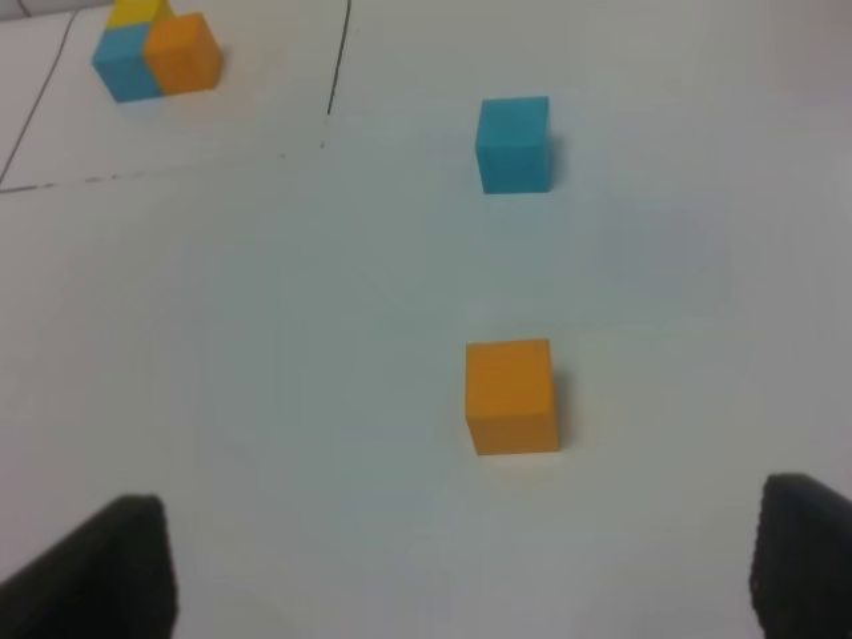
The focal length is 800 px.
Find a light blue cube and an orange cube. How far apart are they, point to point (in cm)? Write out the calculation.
Light blue cube: at (513, 144), depth ~ 45.5 cm
Orange cube: at (510, 394), depth ~ 36.2 cm
Offset across the image ~ 13.4 cm
Depth offset = 45.5 - 36.2 = 9.3 cm
Straight-line distance = sqrt(offset across the image**2 + depth offset**2) = sqrt(13.4**2 + 9.3**2) = 16.3 cm
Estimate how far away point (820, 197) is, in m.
0.442
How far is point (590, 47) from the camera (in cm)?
55.8
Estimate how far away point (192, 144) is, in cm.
57.3
